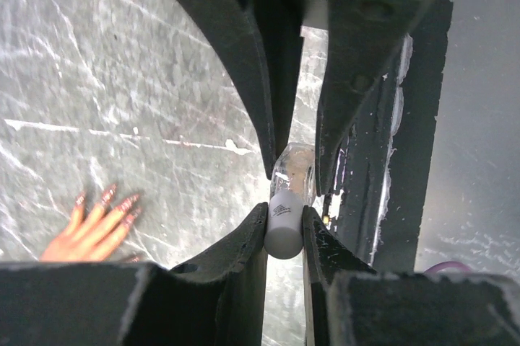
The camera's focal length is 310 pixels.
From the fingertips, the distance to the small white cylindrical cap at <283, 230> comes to three centimetres.
